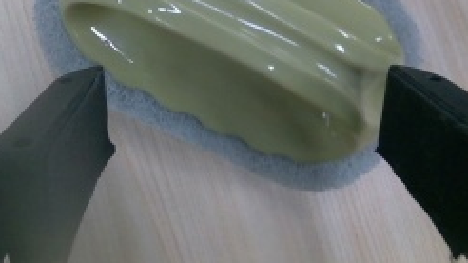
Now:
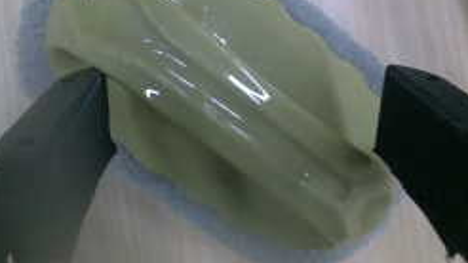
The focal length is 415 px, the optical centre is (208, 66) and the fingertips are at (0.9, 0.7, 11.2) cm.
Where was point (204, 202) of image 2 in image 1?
[231, 133]
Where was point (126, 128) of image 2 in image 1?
[144, 75]
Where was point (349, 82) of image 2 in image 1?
out of view
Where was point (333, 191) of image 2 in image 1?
[347, 79]
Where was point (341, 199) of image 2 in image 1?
[355, 85]
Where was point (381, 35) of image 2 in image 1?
out of view
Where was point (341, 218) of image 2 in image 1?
[357, 106]
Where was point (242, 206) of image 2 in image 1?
[270, 125]
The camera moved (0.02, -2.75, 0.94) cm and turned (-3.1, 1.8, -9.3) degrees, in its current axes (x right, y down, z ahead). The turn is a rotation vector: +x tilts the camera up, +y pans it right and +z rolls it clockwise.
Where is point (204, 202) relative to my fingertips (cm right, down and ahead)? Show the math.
Match in image 1: (231, 133)
Lens distortion: small
With the camera's turn undone = (231, 133) rotated by (3.1, -1.8, 9.3) degrees = (209, 112)
Disparity in y = 112 - 202 = -90 px
Pixels from centre = 112 - 66 = 46 px
Depth = (focal length × move down - pixels from centre × move ahead) / disparity = (415 × (-2.75) - 46 × 0.94) / (-90) = (-1141.25 - 43.24) / (-90) = -1184.49 / (-90) = 13.2 cm
Right of the camera = (x - centre x) × depth / focal length = (204 - 208) × 13.2 / 415 = -0.1 cm
Down from the camera = (y - centre y) × depth / focal length = (202 - 66) × 13.2 / 415 = 4.3 cm
Offset = (right, down, depth) - fingertips = (-0.1, 4.3, 13.2) - (0.9, 0.7, 11.2) = (-1.0, 3.6, 2.0) cm
Between the fingers? no
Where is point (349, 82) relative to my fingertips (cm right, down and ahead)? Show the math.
Match in image 1: out of view, so can't triangulate
Estimated depth ≈ 11.6 cm
Right of the camera = (x - centre x) × depth / focal length = (349 - 208) × 11.6 / 415 = 3.9 cm
Down from the camera = (y - centre y) × depth / focal length = (82 - 66) × 11.6 / 415 = 0.4 cm
Offset = (right, down, depth) - fingertips = (3.9, 0.4, 11.6) - (0.9, 0.7, 11.2) = (3.0, -0.3, 0.4) cm
Between the fingers? maybe
